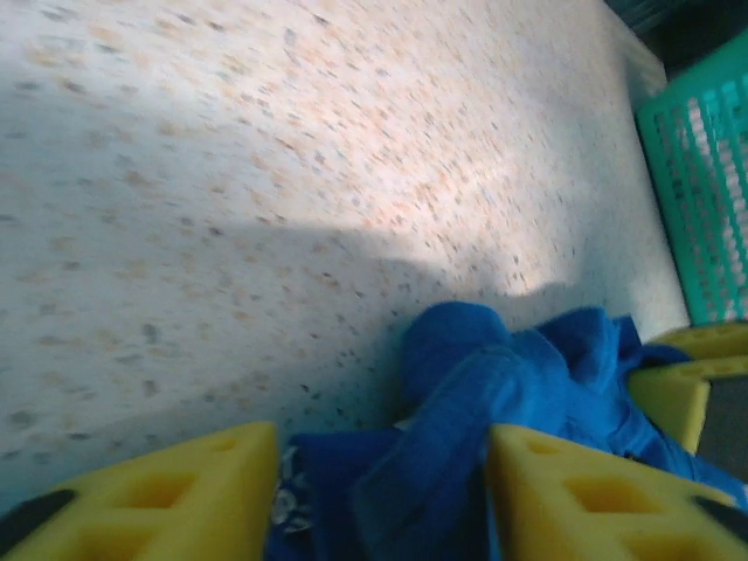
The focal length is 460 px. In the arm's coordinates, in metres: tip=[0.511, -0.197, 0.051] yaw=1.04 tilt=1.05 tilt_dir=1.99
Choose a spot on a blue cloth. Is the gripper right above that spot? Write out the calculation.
Blue cloth: at (395, 496)
Spot straight below the gripper: (380, 447)
Gap right in the picture ≈ -0.006 m (measured parallel to the ground, though from here the point appears right of the landing spot)
Gap up in the picture ≈ -0.007 m
Picture right, in the arm's axes = (cos(yaw), sin(yaw)) = (cos(1.04), sin(1.04)) = (0.506, 0.862)
Picture up, in the arm's axes = (-sin(yaw), cos(yaw)) = (-0.862, 0.506)
Move = gap right × picture right + gap up × picture up = -0.006 × (0.506, 0.862) + (-0.007) × (-0.862, 0.506) = (0.003, -0.009) m
Target = tip + move = (0.511, -0.197) + (0.003, -0.009) = (0.514, -0.206) m
Distance to move = √(0.003² + (-0.009)²) = 0.009 m
Lined up (within 0.02 m)? 0.009 < 0.02, so yes
